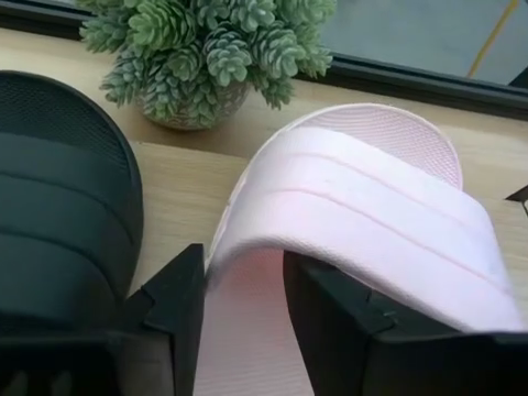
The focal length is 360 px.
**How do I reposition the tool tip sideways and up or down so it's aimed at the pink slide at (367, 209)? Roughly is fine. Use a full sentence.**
Aligning the claw with the pink slide at (367, 209) in the gripper frame takes 3 cm to the right and 2 cm up.

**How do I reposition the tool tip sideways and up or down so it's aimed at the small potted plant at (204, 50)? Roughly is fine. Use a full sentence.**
Aligning the claw with the small potted plant at (204, 50) in the gripper frame takes 2 cm to the left and 7 cm up.

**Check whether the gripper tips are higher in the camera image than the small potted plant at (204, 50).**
No.

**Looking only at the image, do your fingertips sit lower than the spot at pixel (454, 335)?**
No.

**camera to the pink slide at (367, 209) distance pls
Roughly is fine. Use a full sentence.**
As far as I can tell, the pink slide at (367, 209) is 10 cm from the camera.

